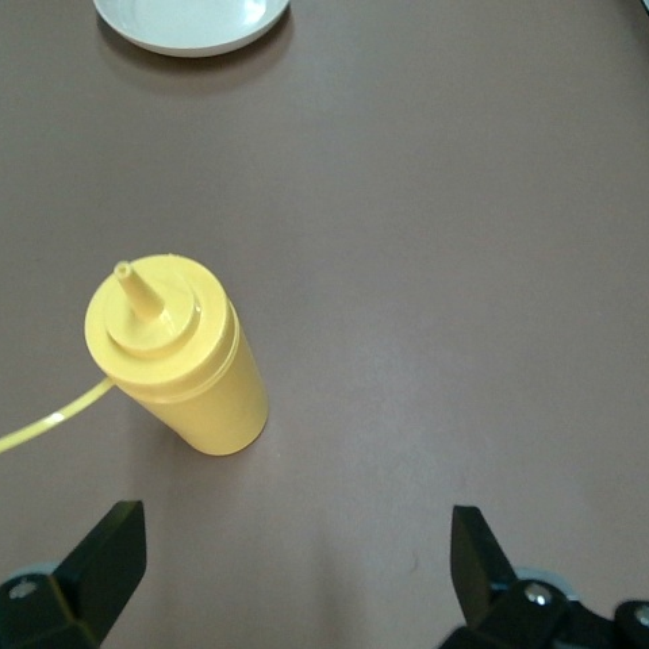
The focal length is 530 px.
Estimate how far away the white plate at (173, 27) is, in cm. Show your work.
Real span ~ 15.0 cm
Edge pixels: (112, 28), (271, 28)
Span in the image = 271 - 112 = 159 px
Depth = focal length * real span / span in the image = 530 * 15.0 / 159 = 50.0 cm
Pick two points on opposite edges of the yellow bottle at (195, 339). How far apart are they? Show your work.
Real span ~ 5.9 cm
Edge pixels: (143, 405), (228, 299)
Span in the image = sqrt((228 - 143)**2 + (405 - 299)**2) = 136 px
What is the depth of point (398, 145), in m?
0.471
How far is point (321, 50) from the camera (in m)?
0.516
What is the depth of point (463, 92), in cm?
49.9
